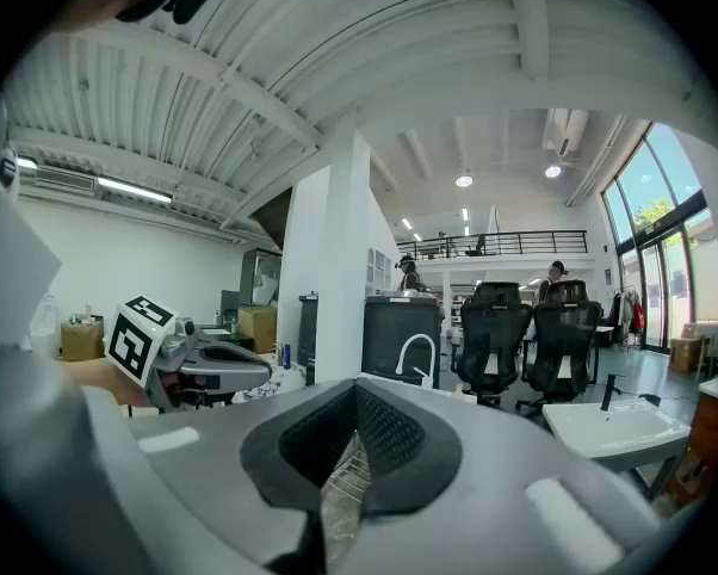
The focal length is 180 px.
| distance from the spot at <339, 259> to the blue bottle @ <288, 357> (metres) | 0.75 |
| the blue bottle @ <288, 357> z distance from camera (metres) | 1.13 |
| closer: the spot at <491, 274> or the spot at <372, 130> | spot at <372, 130> |
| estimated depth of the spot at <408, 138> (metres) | 4.07 |
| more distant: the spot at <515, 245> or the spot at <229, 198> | spot at <515, 245> |
